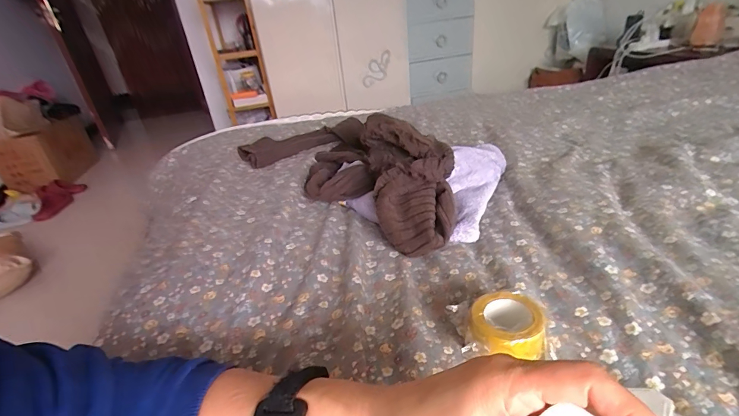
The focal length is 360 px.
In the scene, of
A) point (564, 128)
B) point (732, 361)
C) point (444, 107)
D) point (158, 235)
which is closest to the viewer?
point (732, 361)

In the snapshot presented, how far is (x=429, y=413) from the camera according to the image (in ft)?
0.604

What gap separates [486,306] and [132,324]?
36.9 cm

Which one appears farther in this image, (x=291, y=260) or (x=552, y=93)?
(x=552, y=93)

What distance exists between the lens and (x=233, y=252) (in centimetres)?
48.0

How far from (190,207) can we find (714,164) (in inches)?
34.12

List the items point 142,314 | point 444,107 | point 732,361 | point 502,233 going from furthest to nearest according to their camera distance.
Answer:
1. point 444,107
2. point 502,233
3. point 142,314
4. point 732,361

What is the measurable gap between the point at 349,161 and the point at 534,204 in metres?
0.320

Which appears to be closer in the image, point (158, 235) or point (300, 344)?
point (300, 344)

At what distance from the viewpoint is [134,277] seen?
0.465 metres

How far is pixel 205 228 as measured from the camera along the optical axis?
1.739 feet

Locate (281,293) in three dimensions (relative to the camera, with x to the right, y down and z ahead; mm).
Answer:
(-99, 97, 412)

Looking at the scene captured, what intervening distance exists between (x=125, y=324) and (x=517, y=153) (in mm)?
653

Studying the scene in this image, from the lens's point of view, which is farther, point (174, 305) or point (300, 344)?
point (174, 305)

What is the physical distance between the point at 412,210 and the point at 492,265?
4.65 inches

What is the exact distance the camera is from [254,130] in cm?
94.6

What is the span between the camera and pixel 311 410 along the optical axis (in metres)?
0.220

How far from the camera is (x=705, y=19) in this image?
162.1 centimetres

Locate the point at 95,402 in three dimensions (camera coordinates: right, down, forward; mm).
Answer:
(-180, 127, 239)

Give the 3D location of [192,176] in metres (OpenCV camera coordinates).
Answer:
(-0.358, -0.063, 0.735)

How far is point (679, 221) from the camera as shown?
18.07 inches

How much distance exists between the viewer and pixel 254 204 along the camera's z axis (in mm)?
587

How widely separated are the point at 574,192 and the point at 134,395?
0.546 metres
